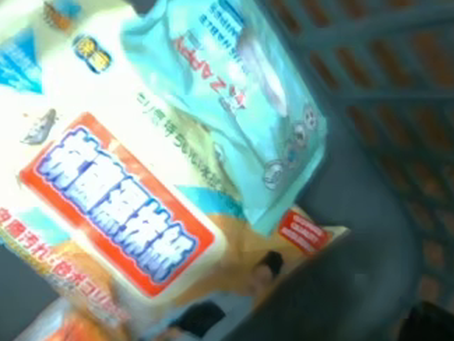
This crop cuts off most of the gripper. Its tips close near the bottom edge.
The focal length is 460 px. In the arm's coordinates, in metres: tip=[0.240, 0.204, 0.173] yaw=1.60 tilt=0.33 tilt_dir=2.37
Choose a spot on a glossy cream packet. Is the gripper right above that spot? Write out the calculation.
Glossy cream packet: at (94, 215)
Going straight down, the gripper lands at: (113, 184)
Offset right in the image ≈ -0.009 m
Offset up in the image ≈ -0.015 m
Image right, in the arm's axes = (cos(yaw), sin(yaw)) = (cos(1.60), sin(1.60)) = (-0.029, 1.000)
Image up, in the arm's axes = (-sin(yaw), cos(yaw)) = (-1.000, -0.029)
Move = offset right × image right + offset up × image up = -0.009 × (-0.029, 1.000) + (-0.015) × (-1.000, -0.029) = (0.015, -0.009) m
Goal = tip + move = (0.240, 0.204) + (0.015, -0.009) = (0.255, 0.195) m
Length of the move = √(0.015² + (-0.009)²) = 0.017 m
Lined up (within 0.02 m)? 0.017 < 0.02, so yes
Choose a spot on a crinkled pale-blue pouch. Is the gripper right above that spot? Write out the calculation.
Crinkled pale-blue pouch: at (225, 84)
Going straight down, the gripper lands at: (113, 184)
Offset right in the image ≈ 0.052 m
Offset up in the image ≈ 0.044 m
Image right, in the arm's axes = (cos(yaw), sin(yaw)) = (cos(1.60), sin(1.60)) = (-0.029, 1.000)
Image up, in the arm's axes = (-sin(yaw), cos(yaw)) = (-1.000, -0.029)
Move = offset right × image right + offset up × image up = 0.052 × (-0.029, 1.000) + 0.044 × (-1.000, -0.029) = (-0.046, 0.051) m
Goal = tip + move = (0.240, 0.204) + (-0.046, 0.051) = (0.194, 0.255) m
Length of the move = √((-0.046)² + 0.051²) = 0.069 m
Lined up (within 0.02 m)? 0.069 ≥ 0.02, so no
